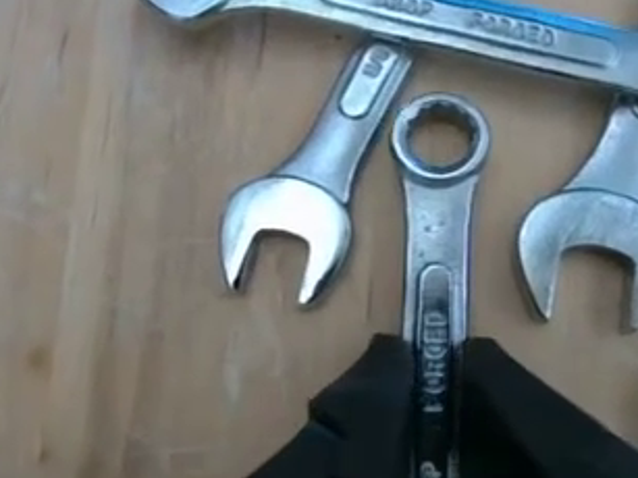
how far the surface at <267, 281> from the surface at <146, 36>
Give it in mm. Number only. 43
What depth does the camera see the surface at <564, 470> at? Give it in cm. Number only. 6.2
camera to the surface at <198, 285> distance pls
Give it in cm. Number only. 10.0
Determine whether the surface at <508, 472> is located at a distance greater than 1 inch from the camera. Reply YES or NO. YES.
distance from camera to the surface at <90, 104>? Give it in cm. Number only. 10.7
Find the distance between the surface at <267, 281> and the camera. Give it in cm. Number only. 9.9
